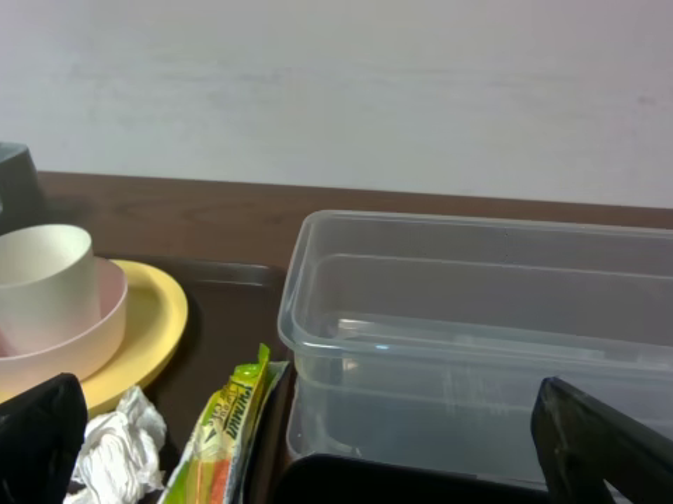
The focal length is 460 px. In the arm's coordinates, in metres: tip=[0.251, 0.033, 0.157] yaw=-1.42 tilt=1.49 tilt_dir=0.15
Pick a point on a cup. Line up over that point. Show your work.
Cup: pixel (59, 312)
Going straight down, the gripper lands: below the image
Offset right in the image ≈ -0.158 m
Offset up in the image ≈ 0.161 m
Image right, in the arm's axes = (cos(yaw), sin(yaw)) = (cos(-1.42), sin(-1.42)) = (0.150, -0.989)
Image up, in the arm's axes = (-sin(yaw), cos(yaw)) = (0.989, 0.150)
Move = offset right × image right + offset up × image up = -0.158 × (0.150, -0.989) + 0.161 × (0.989, 0.150) = (0.136, 0.180) m
Target = tip + move = (0.251, 0.033) + (0.136, 0.180) = (0.387, 0.213) m
Length of the move = √(0.136² + 0.180²) = 0.226 m
Lined up before the move (within 0.02 m)? 0.226 ≥ 0.02, so no
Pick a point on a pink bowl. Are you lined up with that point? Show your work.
Pink bowl: pixel (9, 371)
Going straight down, the gripper lands: below the image
Offset right in the image ≈ -0.191 m
Offset up in the image ≈ 0.144 m
Image right, in the arm's axes = (cos(yaw), sin(yaw)) = (cos(-1.42), sin(-1.42)) = (0.150, -0.989)
Image up, in the arm's axes = (-sin(yaw), cos(yaw)) = (0.989, 0.150)
Move = offset right × image right + offset up × image up = -0.191 × (0.150, -0.989) + 0.144 × (0.989, 0.150) = (0.114, 0.210) m
Target = tip + move = (0.251, 0.033) + (0.114, 0.210) = (0.365, 0.243) m
Length of the move = √(0.114² + 0.210²) = 0.239 m
Lined up (within 0.02 m)? 0.239 ≥ 0.02, so no
